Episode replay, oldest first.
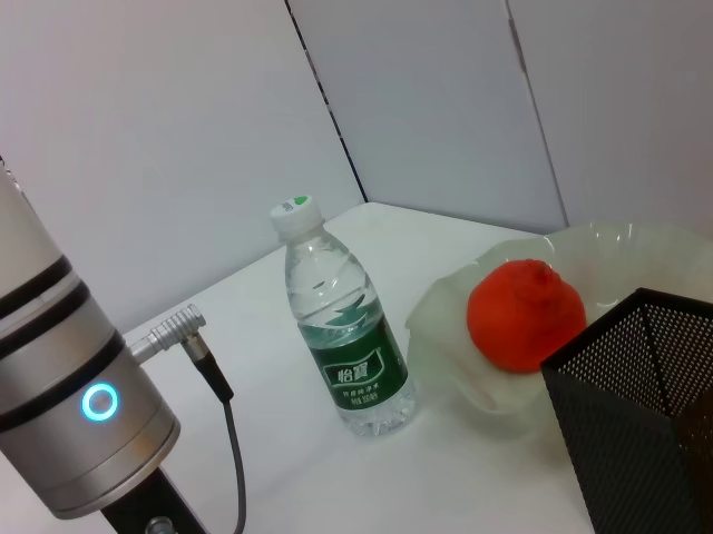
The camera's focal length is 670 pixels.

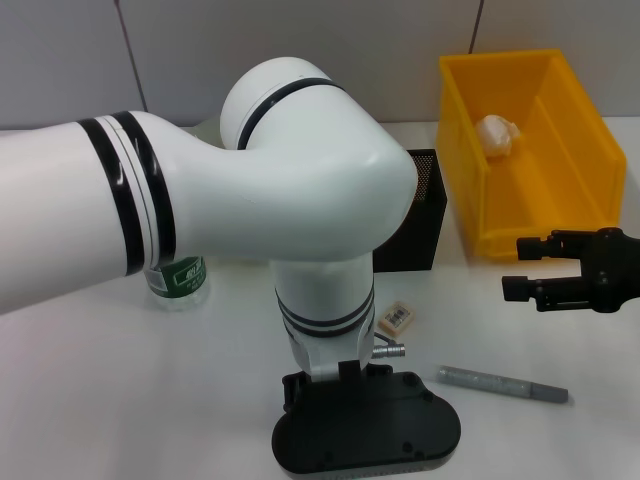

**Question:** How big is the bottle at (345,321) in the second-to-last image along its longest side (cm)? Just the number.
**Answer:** 17.8

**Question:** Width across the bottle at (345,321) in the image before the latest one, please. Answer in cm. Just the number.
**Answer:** 5.9

